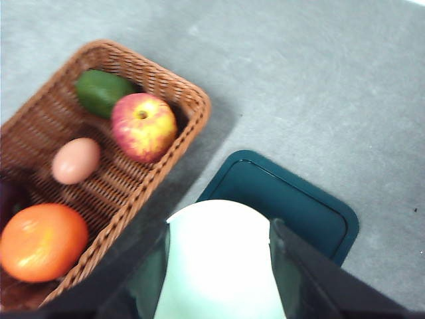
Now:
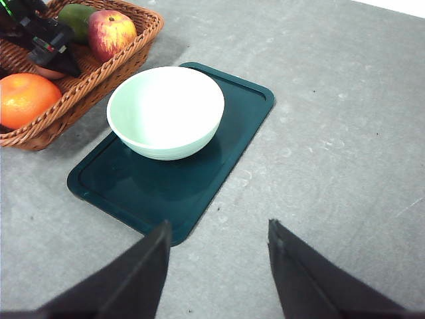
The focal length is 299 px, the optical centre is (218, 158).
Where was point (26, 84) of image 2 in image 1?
[40, 231]
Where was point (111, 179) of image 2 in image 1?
out of view
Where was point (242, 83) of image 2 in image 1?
[313, 193]
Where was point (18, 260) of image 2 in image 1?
out of view
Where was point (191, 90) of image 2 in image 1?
[248, 234]
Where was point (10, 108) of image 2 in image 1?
[23, 270]
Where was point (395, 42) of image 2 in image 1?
out of view
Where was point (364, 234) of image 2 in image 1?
out of view
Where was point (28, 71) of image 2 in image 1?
[46, 160]
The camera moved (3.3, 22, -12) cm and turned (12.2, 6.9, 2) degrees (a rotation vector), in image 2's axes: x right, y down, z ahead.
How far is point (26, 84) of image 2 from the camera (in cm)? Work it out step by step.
Match in image 1: (40, 231)
Lens distortion: small
With the camera's turn undone = (40, 231) rotated by (-12.2, -6.9, -2) degrees = (-27, 322)
Disparity in y = 322 − 84 = 238 px
Pixels from centre = 322 − 158 = 164 px
Depth = (focal length × move down − pixels from centre × move ahead) / disparity = (299 × 22 − 164 × (-12)) / 238 = (6578 − (-1968)) / 238 = 8546 / 238 = 35.9 cm
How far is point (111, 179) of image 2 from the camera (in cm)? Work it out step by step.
Match in image 1: out of view, so can't triangulate
Depth ≈ 35.9 cm
